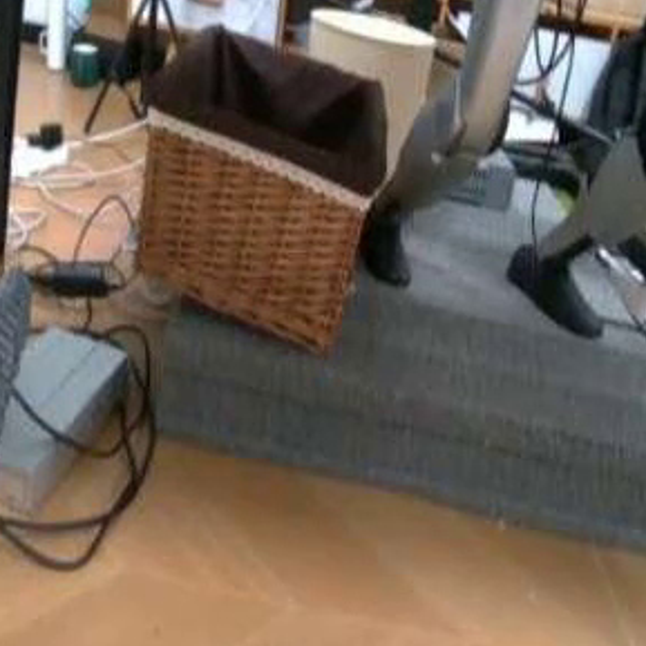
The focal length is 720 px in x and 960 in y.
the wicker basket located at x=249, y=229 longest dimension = 29.1 cm
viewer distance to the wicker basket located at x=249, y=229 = 96.4 cm
